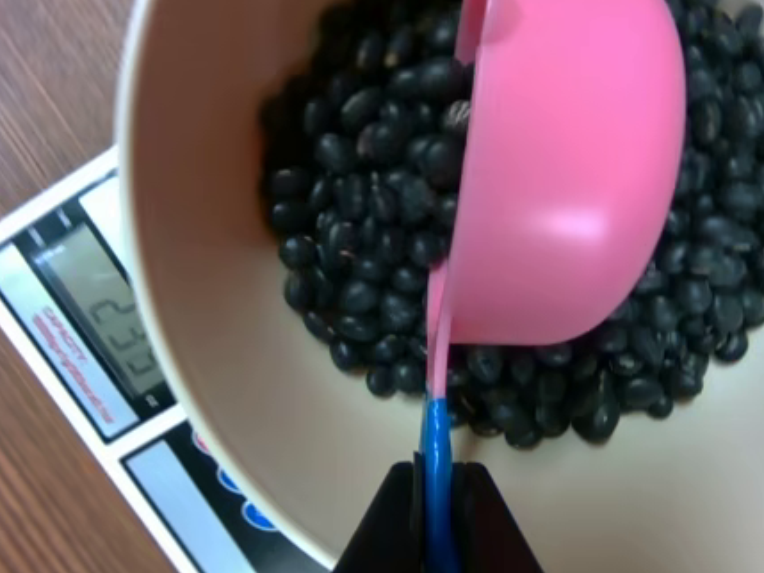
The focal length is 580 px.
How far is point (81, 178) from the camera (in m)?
0.166
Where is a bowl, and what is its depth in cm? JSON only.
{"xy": [738, 500], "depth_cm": 12.4}
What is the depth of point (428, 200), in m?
0.134
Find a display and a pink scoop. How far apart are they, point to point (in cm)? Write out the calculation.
Display: pixel (77, 264), depth: about 16.8 cm
Pink scoop: pixel (567, 31), depth: about 7.5 cm
Offset in the image plane: about 12.6 cm
Depth offset = 16.8 - 7.5 = 9.3 cm
Distance = sqrt(offset in the image plane^2 + depth offset^2) = sqrt(12.6^2 + 9.3^2) = 15.7 cm
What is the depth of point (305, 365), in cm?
13.6
